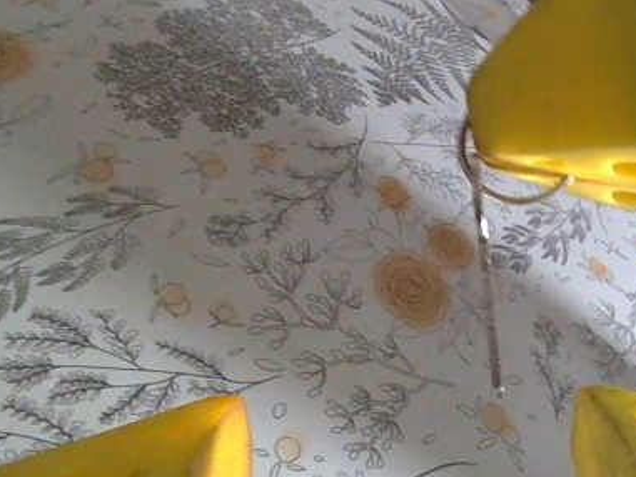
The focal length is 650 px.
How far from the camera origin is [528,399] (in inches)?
11.38

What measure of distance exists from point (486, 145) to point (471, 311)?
214mm

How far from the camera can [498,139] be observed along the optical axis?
0.099 metres

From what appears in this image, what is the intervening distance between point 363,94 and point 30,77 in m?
0.169

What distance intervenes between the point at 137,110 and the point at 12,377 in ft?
0.415

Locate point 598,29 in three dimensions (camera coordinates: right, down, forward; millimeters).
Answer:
(37, -28, 81)

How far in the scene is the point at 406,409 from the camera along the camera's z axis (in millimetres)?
261

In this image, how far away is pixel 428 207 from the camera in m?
0.334

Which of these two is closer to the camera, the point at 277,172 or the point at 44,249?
the point at 44,249

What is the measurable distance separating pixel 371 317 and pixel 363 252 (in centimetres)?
3.3

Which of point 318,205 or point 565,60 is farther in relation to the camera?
point 318,205

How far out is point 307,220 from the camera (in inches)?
11.65

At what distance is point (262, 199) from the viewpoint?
29.2 centimetres

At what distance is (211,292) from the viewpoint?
25.6 centimetres

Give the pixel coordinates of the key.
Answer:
(486, 259)

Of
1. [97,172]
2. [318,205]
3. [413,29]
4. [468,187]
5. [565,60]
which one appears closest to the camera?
[565,60]

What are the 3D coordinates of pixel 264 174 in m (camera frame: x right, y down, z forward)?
(-0.024, -0.030, 0.301)

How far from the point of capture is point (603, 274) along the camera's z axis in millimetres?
364
